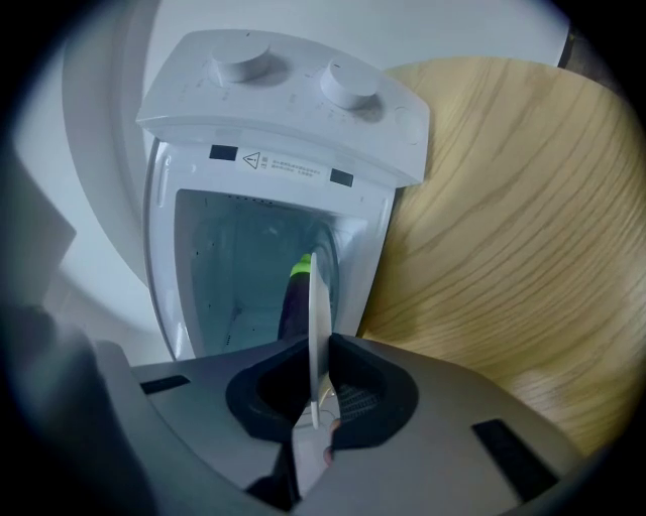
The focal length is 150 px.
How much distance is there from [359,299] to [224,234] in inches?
11.27

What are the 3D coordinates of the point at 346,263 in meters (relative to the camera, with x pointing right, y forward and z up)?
(0.027, 0.191, -0.008)

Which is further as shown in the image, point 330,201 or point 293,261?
point 293,261

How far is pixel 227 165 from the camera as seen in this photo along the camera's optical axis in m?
0.10

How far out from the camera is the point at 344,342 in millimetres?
90

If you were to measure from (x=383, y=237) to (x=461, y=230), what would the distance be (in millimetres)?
81

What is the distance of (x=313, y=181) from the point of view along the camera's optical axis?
12.5 cm

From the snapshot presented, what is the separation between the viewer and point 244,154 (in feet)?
0.33

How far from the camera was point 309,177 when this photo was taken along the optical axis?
123 millimetres

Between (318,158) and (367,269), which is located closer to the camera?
(318,158)

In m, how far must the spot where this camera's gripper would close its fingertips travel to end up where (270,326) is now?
0.33

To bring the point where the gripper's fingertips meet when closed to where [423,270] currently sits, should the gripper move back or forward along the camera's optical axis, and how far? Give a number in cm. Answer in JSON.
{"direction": "forward", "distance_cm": 3.2}

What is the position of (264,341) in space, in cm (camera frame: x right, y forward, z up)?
(-14.4, 32.7, -20.3)

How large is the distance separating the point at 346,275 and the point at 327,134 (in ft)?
0.49

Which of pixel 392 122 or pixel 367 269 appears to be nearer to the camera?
pixel 392 122

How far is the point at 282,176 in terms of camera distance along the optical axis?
0.12m

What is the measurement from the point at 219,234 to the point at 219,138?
221 millimetres

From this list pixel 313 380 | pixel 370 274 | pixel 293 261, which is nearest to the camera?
pixel 313 380

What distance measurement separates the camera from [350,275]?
17.7cm

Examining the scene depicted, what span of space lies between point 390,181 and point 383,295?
0.14 meters

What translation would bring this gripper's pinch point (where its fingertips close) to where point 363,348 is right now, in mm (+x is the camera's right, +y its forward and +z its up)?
(30, -27, 0)

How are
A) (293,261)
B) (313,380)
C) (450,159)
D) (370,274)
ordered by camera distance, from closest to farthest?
(313,380), (450,159), (370,274), (293,261)

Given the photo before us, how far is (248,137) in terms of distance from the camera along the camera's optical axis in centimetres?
8.9

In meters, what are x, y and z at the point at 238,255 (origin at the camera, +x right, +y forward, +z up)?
(-0.210, 0.344, 0.004)

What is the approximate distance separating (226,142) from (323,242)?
21.1cm

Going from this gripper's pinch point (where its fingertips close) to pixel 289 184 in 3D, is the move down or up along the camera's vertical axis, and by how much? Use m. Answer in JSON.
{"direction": "up", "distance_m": 0.114}

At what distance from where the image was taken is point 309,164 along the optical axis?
0.391 feet
